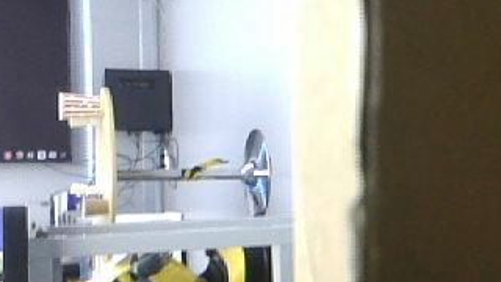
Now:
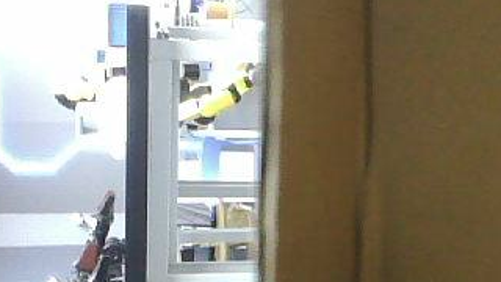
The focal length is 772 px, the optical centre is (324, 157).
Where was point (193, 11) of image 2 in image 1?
[70, 209]
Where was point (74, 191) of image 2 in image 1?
out of view
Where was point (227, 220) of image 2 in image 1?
out of view
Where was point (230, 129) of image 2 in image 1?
out of view
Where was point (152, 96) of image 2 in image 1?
out of view
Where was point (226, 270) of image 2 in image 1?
out of view
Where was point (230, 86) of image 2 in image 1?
out of view
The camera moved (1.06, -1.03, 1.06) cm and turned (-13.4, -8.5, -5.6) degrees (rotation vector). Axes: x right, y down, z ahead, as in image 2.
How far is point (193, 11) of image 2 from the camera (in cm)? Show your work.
In image 1: (70, 209)
Lens distortion: small
Without the rotation = (70, 209) rotated by (13.4, 8.5, 5.6) degrees = (194, 9)
Disparity in y = 9 − 11 = -2 px, too small to triangulate
Depth ≈ 352.9 cm
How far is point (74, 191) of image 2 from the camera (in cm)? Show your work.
In image 1: out of view, so can't triangulate
Depth ≈ 544.5 cm
